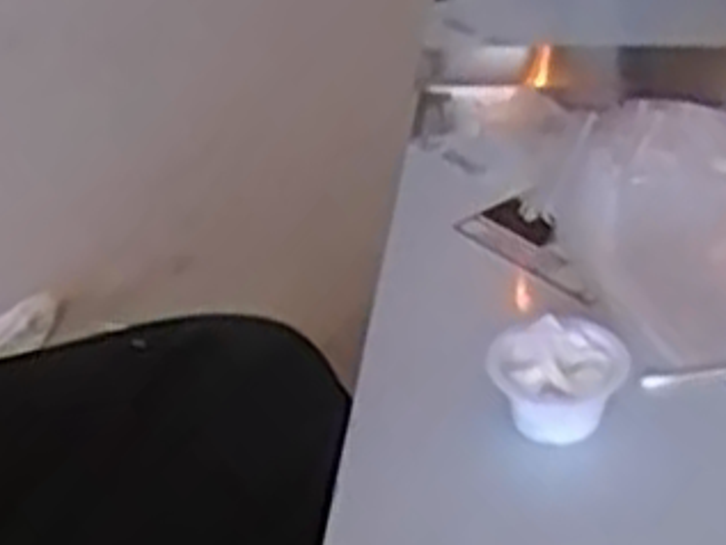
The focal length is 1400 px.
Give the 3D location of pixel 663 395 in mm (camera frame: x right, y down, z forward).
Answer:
(123, 50, 567)

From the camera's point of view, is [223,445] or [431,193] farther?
[431,193]

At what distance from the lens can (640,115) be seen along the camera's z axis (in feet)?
2.352

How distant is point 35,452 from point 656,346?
273mm

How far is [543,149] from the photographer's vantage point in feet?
2.367

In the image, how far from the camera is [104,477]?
611 mm

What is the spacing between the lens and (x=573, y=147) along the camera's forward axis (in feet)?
2.323

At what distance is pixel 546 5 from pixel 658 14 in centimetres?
12.7

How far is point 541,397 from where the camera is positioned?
1.744 feet

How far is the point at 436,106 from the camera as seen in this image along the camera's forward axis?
2.551 ft

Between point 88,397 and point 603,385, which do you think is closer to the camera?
point 603,385

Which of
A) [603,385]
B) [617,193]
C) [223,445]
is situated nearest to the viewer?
[603,385]

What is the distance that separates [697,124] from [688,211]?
0.234 ft

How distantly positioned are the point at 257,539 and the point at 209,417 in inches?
2.26

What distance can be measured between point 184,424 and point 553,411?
0.162 meters

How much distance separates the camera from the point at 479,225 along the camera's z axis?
0.672m

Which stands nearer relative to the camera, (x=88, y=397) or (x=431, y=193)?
(x=88, y=397)

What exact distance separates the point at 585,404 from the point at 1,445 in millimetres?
261

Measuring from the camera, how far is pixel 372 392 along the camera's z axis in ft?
1.904

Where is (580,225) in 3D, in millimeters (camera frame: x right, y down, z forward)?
(104, -22, 665)

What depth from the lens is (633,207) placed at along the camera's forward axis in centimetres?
66.0

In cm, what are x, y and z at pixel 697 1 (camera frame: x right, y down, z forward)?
(22.5, -18.2, 93.6)

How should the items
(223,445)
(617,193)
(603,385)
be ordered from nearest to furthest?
(603,385), (223,445), (617,193)
